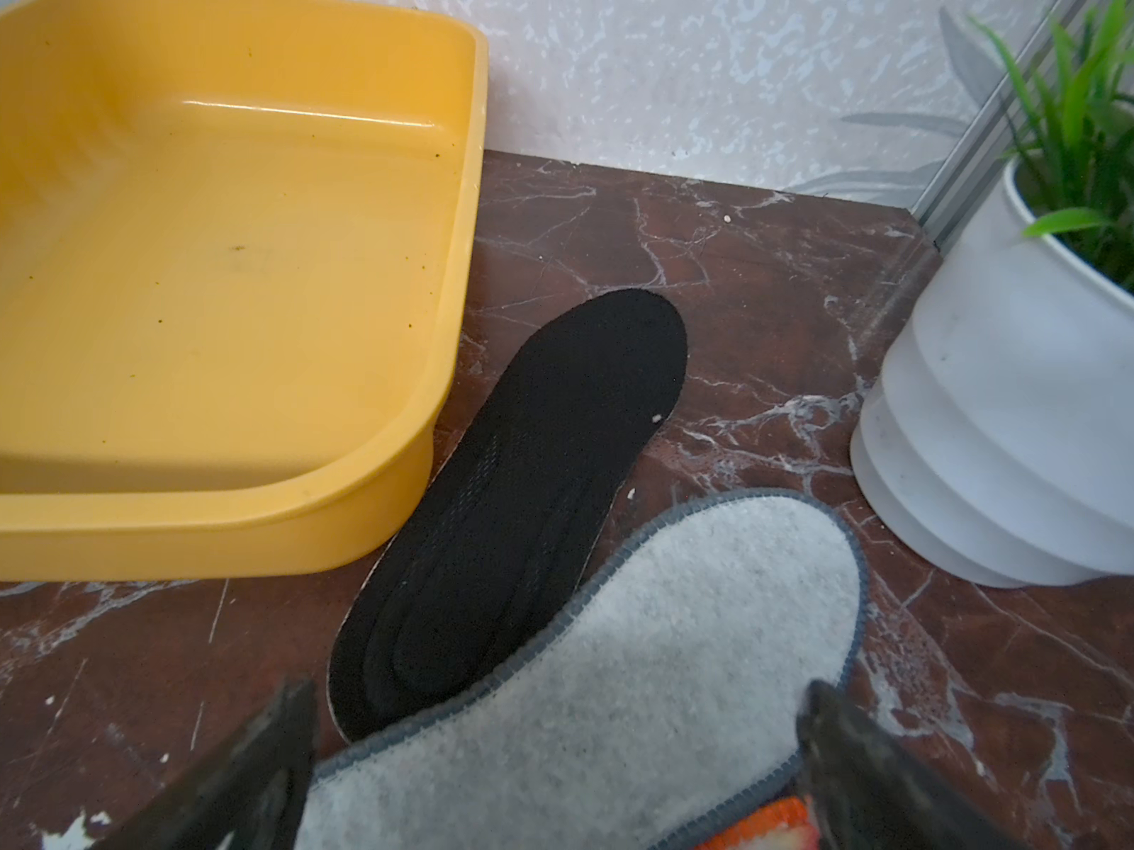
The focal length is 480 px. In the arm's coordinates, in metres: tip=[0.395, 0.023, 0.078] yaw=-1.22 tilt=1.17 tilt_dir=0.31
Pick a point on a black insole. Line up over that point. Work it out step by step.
Black insole: at (477, 574)
Where the gripper would land: (536, 746)
Error right in the image: about -0.022 m
Error up in the image: about 0.048 m
Image right, in the arm's axes = (cos(yaw), sin(yaw)) = (cos(-1.22), sin(-1.22)) = (0.344, -0.939)
Image up, in the arm's axes = (-sin(yaw), cos(yaw)) = (0.939, 0.344)
Move = error right * image right + error up * image up = -0.022 * (0.344, -0.939) + 0.048 * (0.939, 0.344) = (0.038, 0.037) m
Target = tip + move = (0.395, 0.023) + (0.038, 0.037) = (0.433, 0.060) m
Distance to move = sqrt(0.038^2 + 0.037^2) = 0.053 m
Lined up to begin with (within 0.02 m)? 0.053 >= 0.02, so no
